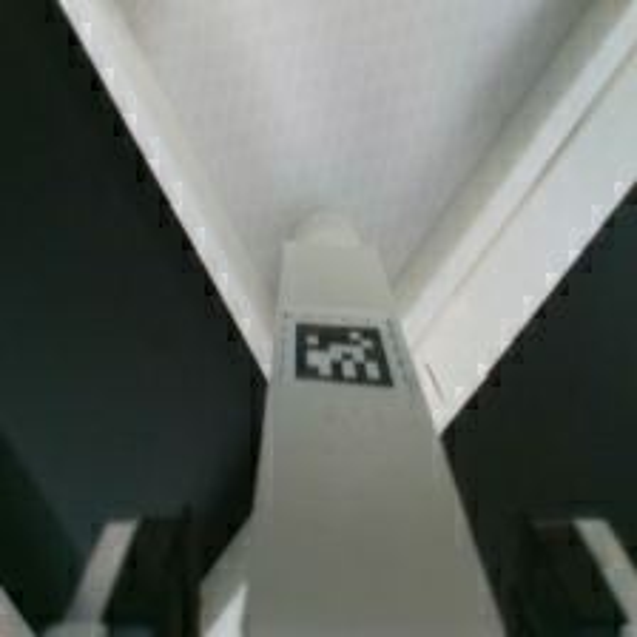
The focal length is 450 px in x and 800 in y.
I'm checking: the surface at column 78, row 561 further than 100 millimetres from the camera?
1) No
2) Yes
2)
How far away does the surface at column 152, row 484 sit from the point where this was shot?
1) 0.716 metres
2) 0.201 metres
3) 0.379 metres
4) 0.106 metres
2)
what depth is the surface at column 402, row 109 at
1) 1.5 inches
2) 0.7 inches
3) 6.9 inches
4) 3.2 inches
3)
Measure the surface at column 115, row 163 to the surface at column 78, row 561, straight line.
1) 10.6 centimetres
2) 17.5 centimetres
1)
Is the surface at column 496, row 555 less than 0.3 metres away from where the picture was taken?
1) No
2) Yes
2)
